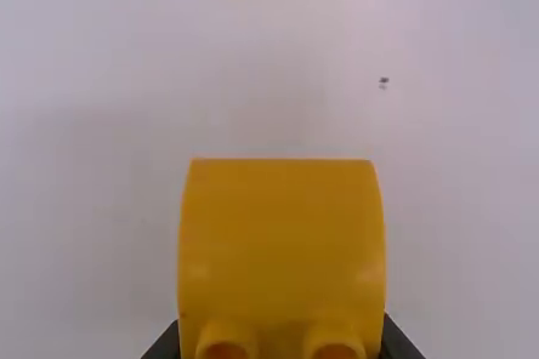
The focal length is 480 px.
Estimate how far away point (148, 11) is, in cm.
12.6
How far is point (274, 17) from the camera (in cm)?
12.6
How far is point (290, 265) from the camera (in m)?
0.072
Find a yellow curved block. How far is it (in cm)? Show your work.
Location: (282, 246)
Edges: (179, 308), (384, 308)
Span in the image = 384 − 179 = 205 px
True span ≈ 3.2 cm
Depth = focal length × true span / span in the image = 480 × 3.2 / 205 = 7.5 cm
